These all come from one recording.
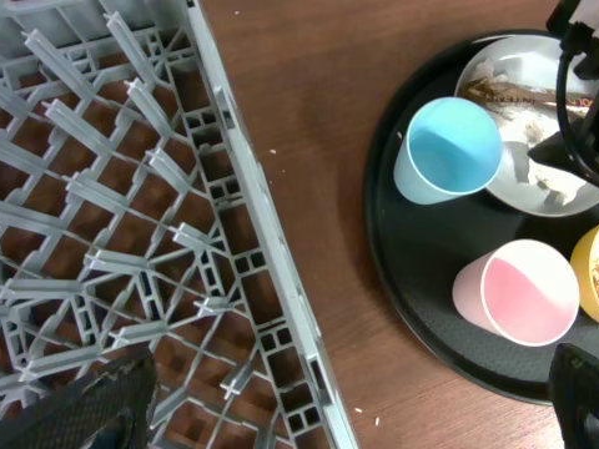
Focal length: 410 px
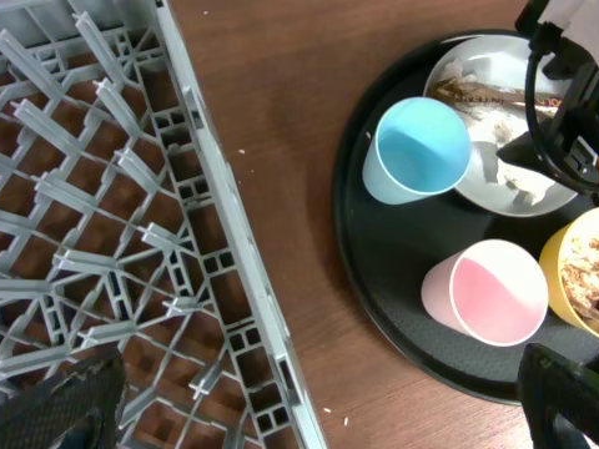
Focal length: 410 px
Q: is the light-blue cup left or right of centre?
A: right
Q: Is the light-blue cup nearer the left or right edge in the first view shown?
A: right
